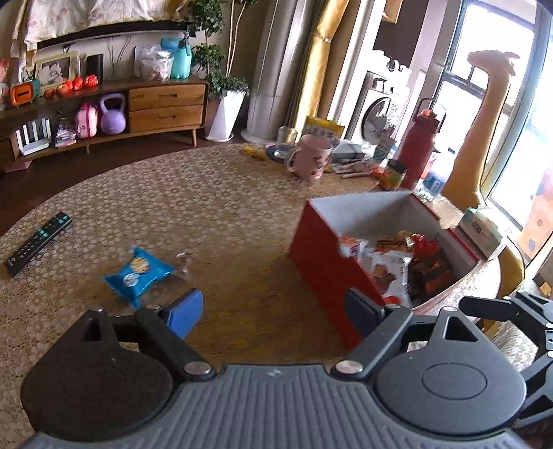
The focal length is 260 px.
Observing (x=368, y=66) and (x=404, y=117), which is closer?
(x=368, y=66)

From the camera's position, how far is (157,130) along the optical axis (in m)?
1.49

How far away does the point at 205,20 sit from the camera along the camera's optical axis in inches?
47.02

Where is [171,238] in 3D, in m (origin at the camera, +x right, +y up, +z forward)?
(-0.173, -0.014, 0.413)

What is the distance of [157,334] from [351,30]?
1.95 meters

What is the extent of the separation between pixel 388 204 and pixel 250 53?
5.665 feet

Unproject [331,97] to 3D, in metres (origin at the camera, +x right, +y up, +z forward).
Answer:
(0.420, 0.962, 1.676)

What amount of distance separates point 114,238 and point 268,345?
1.001ft

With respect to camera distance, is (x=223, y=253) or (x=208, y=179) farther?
(x=208, y=179)

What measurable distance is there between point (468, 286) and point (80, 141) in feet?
6.51

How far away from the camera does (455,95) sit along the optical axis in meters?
2.05

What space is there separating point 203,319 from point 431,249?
15.97 inches

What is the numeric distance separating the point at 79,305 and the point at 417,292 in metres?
0.55

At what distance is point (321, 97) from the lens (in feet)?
5.66

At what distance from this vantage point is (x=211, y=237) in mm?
436

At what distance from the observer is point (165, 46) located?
1.32 m

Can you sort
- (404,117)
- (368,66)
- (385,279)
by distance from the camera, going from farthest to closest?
(404,117) > (368,66) > (385,279)

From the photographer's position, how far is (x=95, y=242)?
0.36m

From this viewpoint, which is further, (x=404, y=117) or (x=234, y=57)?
(x=404, y=117)

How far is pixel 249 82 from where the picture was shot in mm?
1757

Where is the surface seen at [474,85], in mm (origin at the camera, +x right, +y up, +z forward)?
(2149, 1554, 1808)

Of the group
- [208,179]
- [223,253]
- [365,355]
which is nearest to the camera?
[365,355]

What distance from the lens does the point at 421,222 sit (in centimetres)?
48.1
